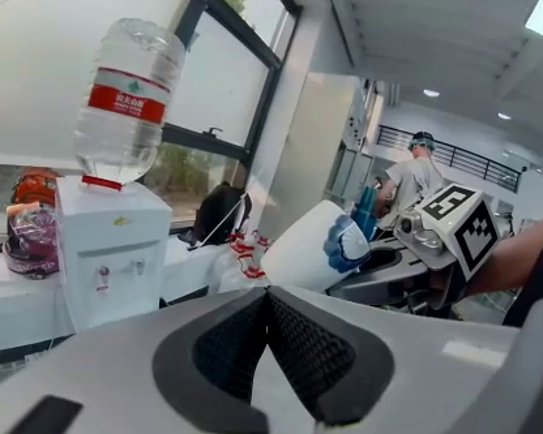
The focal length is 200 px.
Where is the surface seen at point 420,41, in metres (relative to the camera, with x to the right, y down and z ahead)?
(1.717, -1.890, 1.356)

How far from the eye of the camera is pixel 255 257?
3.828 ft

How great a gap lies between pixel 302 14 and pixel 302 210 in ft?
6.009

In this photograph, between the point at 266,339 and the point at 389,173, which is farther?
the point at 389,173

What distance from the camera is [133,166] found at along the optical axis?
457 millimetres

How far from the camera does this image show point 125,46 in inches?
11.61

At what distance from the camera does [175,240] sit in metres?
1.249

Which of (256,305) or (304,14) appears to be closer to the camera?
(256,305)

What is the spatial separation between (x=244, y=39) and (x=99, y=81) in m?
1.192

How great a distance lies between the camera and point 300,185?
1.450 meters

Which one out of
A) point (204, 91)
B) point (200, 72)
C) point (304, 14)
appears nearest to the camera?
point (200, 72)

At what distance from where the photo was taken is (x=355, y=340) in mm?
56

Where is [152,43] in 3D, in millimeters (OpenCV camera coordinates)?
(-301, -421, 328)

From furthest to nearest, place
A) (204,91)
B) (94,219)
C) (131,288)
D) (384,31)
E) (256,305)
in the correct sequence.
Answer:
(384,31)
(204,91)
(131,288)
(94,219)
(256,305)

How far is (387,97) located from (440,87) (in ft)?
16.649

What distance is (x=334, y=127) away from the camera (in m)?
1.270

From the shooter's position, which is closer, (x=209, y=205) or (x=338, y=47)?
(x=209, y=205)

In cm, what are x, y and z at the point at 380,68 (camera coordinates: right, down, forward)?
(153.0, -198.7, 203.7)

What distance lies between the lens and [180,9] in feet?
2.086

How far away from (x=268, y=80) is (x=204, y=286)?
5.588 ft

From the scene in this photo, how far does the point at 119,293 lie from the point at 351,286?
683 millimetres

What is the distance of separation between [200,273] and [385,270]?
125.1 cm

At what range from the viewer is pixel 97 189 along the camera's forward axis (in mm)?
427
